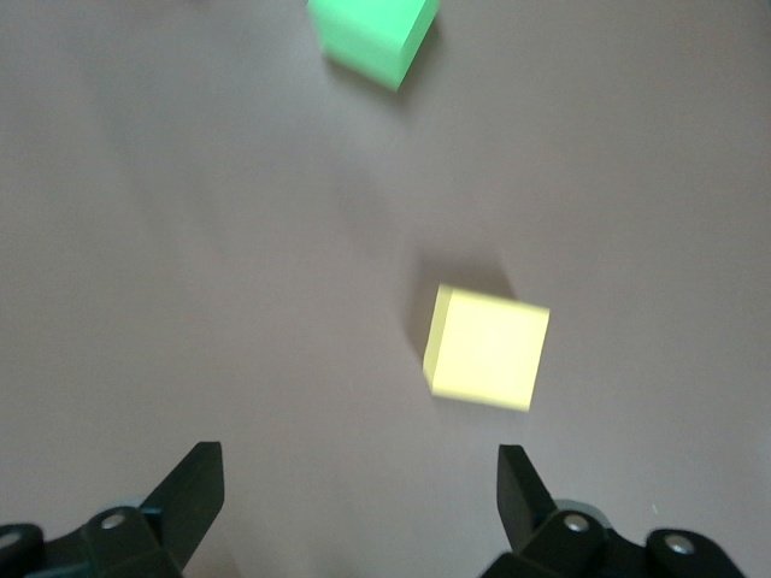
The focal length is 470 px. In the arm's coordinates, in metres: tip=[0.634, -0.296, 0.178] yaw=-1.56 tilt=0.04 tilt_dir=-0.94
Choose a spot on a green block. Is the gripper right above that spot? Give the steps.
Green block: pixel (370, 36)
Going straight down, the gripper lands at: (366, 363)
Error right in the image ≈ 0.008 m
Error up in the image ≈ 0.211 m
Image right, in the arm's axes = (cos(yaw), sin(yaw)) = (cos(-1.56), sin(-1.56)) = (0.011, -1.000)
Image up, in the arm's axes = (-sin(yaw), cos(yaw)) = (1.000, 0.011)
Move = error right · image right + error up · image up = 0.008 · (0.011, -1.000) + 0.211 · (1.000, 0.011) = (0.211, -0.006) m
Target = tip + move = (0.634, -0.296) + (0.211, -0.006) = (0.845, -0.302) m
Distance to move = √(0.211² + (-0.006)²) = 0.211 m
Lined up (within 0.02 m)? 0.211 ≥ 0.02, so no
